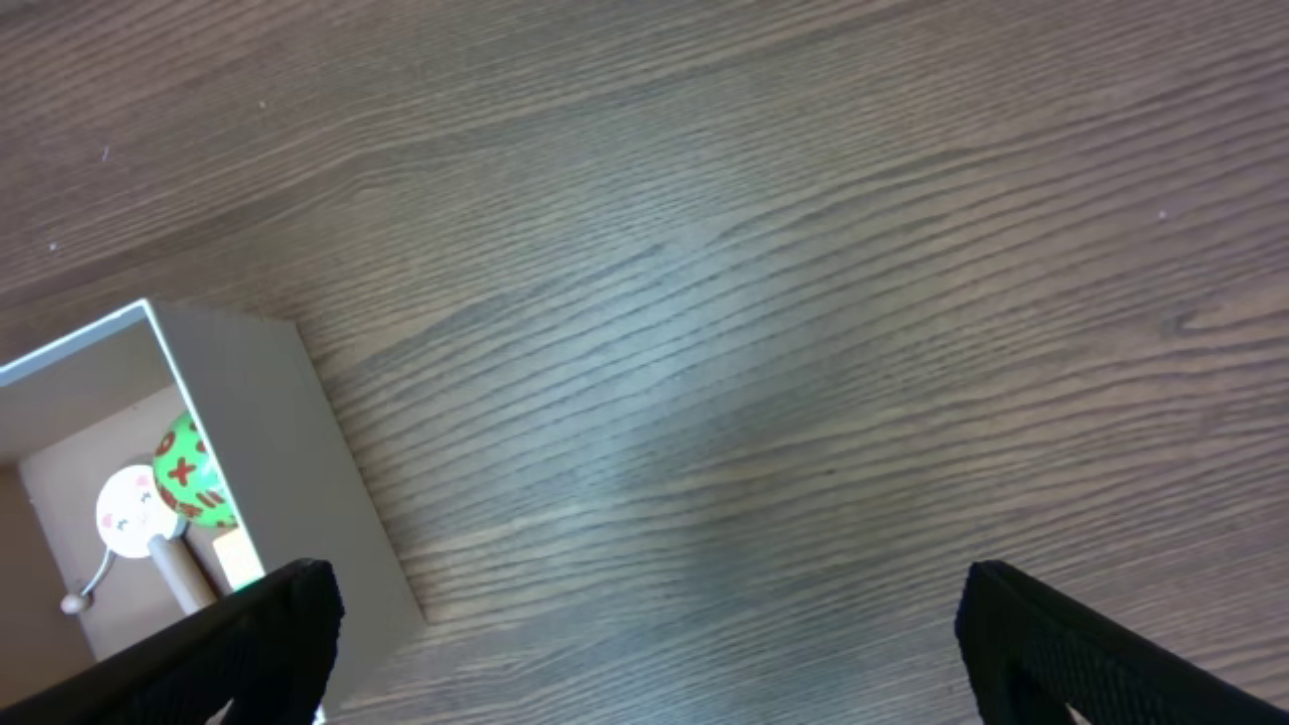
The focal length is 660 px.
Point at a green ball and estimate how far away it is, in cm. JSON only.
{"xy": [190, 484], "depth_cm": 29.8}
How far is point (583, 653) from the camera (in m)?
0.35
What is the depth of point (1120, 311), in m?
0.34
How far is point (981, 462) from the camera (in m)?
0.34
